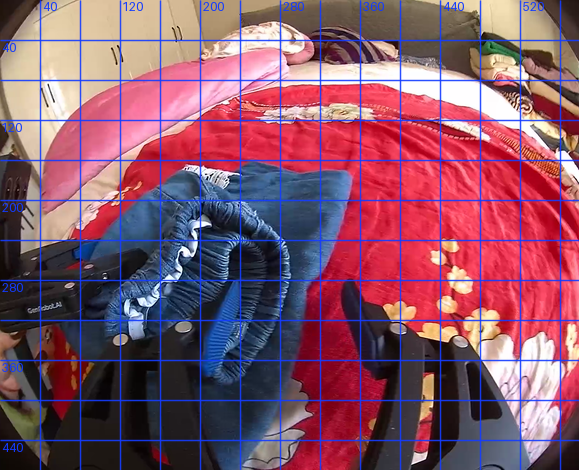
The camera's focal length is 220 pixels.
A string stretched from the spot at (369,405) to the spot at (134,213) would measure 0.214 meters.
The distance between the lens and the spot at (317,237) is 0.128 meters.
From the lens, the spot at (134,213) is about 0.158 meters away.
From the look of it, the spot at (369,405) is 0.082 meters from the camera.
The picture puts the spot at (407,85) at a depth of 0.516 meters.
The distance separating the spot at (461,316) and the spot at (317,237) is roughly 0.107 meters.
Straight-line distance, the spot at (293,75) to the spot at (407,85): 0.518 meters.
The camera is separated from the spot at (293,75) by 0.808 meters.
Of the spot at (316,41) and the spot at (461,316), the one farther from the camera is the spot at (316,41).
